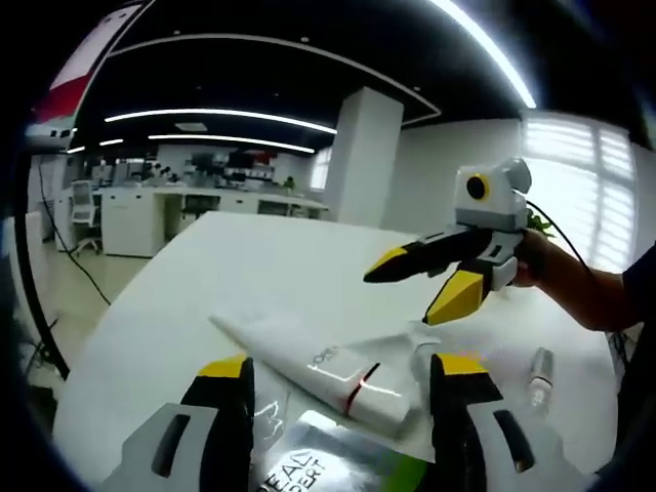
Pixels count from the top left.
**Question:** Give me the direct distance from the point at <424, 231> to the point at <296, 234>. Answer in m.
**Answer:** Approx. 3.03 meters.

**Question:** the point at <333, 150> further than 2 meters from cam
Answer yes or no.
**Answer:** Yes.

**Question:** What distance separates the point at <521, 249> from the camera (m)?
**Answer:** Approx. 0.15 meters.

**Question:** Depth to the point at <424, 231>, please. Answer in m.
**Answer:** Approx. 3.24 meters.

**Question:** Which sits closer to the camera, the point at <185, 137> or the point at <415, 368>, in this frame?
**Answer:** The point at <415, 368>.

